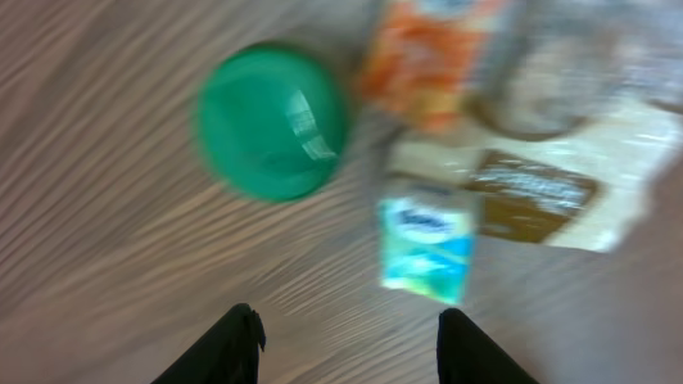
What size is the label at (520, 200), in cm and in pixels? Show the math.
Actual size ≈ 6.5 cm
Edges: (467, 185), (575, 216)
Size in the image = √((575 − 467)² + (216 − 185)²) = 112 px
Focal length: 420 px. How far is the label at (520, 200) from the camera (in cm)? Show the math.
Distance from the camera = focal length × actual size / size in the image = 420 × 6.5 / 112 = 24.4 cm
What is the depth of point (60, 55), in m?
0.249
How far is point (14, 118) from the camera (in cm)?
26.8
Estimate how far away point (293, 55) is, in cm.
15.8
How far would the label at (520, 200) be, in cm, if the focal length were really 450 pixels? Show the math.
Distance from the camera = focal length × actual size / size in the image = 450 × 6.5 / 112 = 26.1 cm
